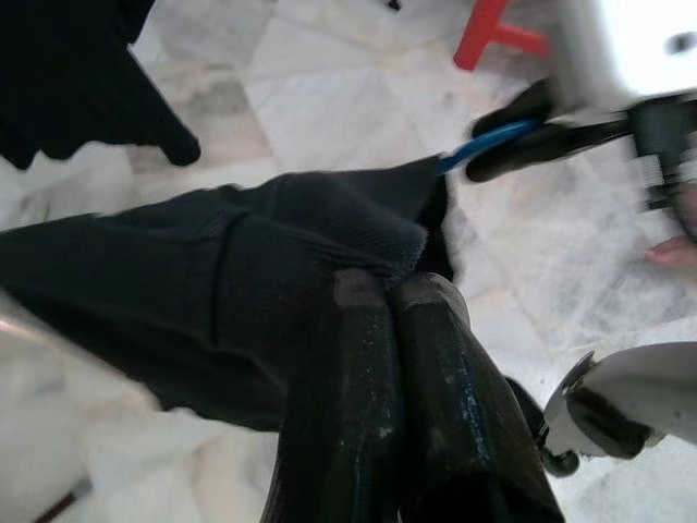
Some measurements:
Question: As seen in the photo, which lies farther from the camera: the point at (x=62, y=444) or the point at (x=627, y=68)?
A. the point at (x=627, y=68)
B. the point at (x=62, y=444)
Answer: B

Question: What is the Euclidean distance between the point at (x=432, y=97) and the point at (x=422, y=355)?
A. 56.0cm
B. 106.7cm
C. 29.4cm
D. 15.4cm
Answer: B

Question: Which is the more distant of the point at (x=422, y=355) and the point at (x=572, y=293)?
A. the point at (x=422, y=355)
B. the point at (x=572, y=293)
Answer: B

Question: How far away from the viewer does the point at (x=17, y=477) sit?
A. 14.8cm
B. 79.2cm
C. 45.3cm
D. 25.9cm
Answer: B

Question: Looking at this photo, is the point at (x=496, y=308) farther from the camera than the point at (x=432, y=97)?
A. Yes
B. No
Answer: B

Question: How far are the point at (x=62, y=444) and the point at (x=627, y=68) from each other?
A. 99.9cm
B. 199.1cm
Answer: A

